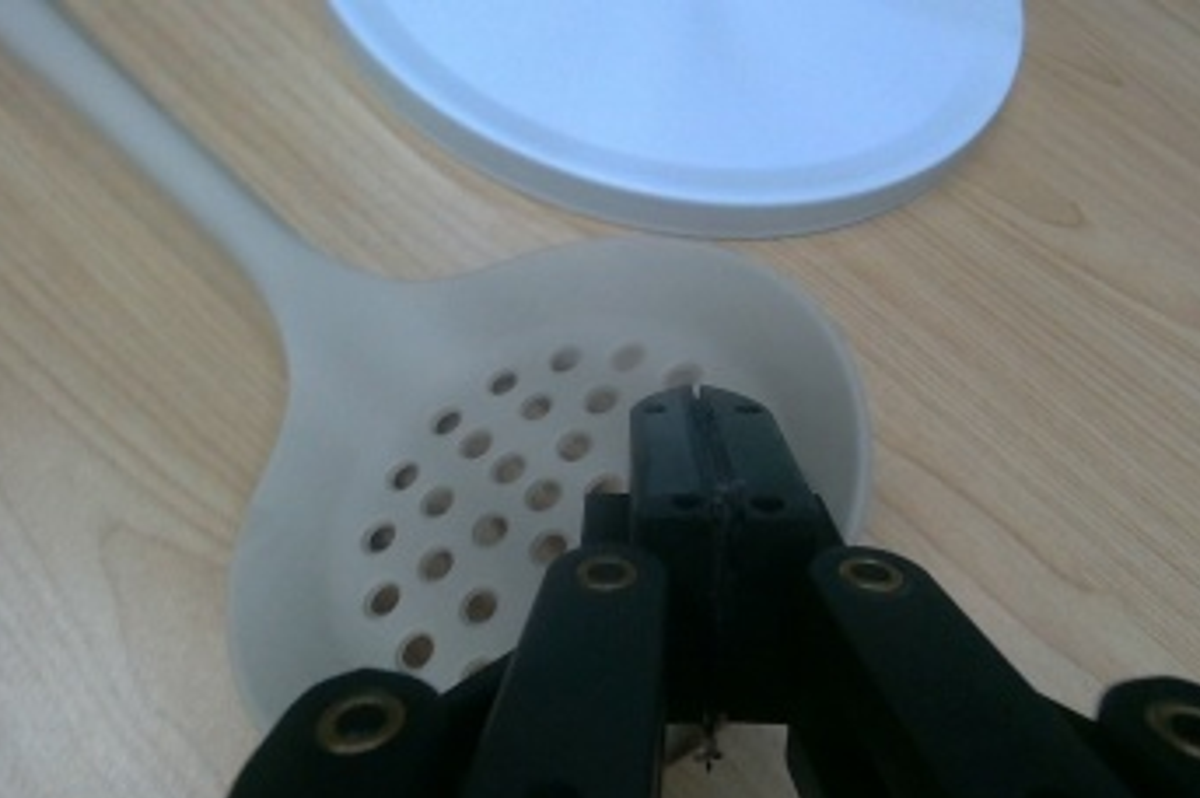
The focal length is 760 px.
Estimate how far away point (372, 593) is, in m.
0.124
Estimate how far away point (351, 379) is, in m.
0.149
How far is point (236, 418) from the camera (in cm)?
14.9
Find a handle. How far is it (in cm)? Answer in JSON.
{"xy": [257, 246], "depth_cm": 16.4}
